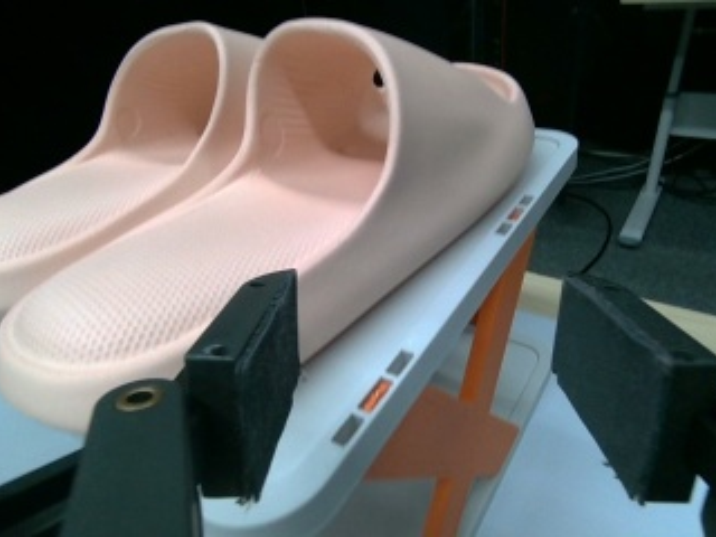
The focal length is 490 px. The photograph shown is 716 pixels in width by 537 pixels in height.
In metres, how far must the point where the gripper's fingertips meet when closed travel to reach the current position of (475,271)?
0.071

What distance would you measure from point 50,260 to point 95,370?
0.267 feet

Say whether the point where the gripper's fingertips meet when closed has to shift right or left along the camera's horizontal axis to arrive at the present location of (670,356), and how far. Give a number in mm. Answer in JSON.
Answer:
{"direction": "right", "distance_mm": 29}

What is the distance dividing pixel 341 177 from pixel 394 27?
1.555 meters

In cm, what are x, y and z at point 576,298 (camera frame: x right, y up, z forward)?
(4.1, -0.6, 9.0)

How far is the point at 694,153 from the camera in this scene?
6.022ft

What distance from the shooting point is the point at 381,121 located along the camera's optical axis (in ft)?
0.881

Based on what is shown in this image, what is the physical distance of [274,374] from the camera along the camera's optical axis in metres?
0.082

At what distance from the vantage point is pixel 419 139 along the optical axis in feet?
0.557

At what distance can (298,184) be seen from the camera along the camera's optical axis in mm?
209

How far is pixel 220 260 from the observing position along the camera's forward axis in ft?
0.483

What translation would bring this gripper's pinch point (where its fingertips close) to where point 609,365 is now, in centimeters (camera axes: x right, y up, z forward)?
(2.8, -0.8, -3.3)

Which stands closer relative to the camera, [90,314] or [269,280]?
[269,280]

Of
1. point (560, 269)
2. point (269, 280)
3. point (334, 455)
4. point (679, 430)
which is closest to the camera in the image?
point (679, 430)

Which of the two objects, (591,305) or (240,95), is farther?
(240,95)

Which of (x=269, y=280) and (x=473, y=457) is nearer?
(x=269, y=280)

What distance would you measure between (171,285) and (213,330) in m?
0.069

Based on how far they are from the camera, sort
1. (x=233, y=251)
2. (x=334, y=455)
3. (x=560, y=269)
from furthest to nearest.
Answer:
(x=560, y=269)
(x=233, y=251)
(x=334, y=455)

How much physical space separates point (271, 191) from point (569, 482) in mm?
243

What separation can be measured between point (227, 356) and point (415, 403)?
0.331 feet

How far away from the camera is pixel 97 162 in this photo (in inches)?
10.07

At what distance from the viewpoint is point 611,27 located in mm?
1755

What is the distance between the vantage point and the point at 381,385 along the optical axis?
0.138 metres

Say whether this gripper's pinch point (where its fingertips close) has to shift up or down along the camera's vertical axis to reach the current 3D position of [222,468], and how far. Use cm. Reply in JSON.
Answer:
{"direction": "down", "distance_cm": 2.1}

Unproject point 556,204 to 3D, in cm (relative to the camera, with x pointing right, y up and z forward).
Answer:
(76.9, 24.7, 184.7)

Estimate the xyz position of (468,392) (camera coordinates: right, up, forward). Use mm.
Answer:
(47, -53, 204)

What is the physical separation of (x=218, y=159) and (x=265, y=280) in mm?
151
